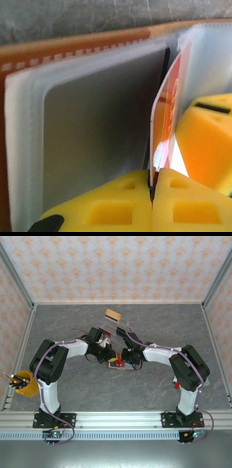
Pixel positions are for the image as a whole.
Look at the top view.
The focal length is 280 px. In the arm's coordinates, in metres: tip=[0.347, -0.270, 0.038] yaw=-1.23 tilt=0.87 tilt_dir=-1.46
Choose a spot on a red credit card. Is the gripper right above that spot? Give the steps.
Red credit card: pixel (167, 104)
Spot straight below the gripper: (116, 158)
Error right in the picture ≈ 0.018 m
Error up in the picture ≈ 0.018 m
Picture right, in the arm's axes = (cos(yaw), sin(yaw)) = (cos(-1.23), sin(-1.23)) = (0.334, -0.942)
Picture up, in the arm's axes = (-sin(yaw), cos(yaw)) = (0.942, 0.334)
Move = error right × picture right + error up × picture up = 0.018 × (0.334, -0.942) + 0.018 × (0.942, 0.334) = (0.023, -0.011) m
Goal = tip + move = (0.347, -0.270) + (0.023, -0.011) = (0.370, -0.281) m
Length of the move = √(0.023² + (-0.011)²) = 0.025 m
Lined up (within 0.02 m)? 0.025 ≥ 0.02, so no
